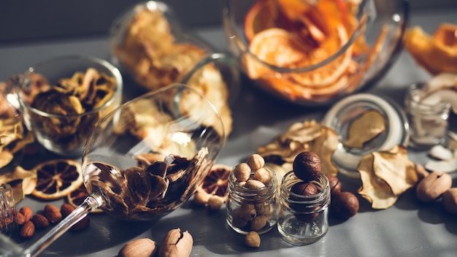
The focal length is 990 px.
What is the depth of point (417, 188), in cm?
83.1
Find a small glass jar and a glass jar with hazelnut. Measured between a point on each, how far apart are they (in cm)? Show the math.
Small glass jar: at (304, 212), depth ≈ 78.5 cm
Glass jar with hazelnut: at (252, 198), depth ≈ 78.6 cm
Difference in the image plane ≈ 4.3 cm
Depth difference = 78.6 − 78.5 = 0.1 cm
Straight-line distance = √(difference in the image plane² + depth difference²) = √(4.3² + 0.1²) = 4.3 cm
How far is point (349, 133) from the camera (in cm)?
88.4
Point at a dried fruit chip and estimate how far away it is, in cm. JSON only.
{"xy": [301, 144], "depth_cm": 86.2}
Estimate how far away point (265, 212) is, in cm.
79.7
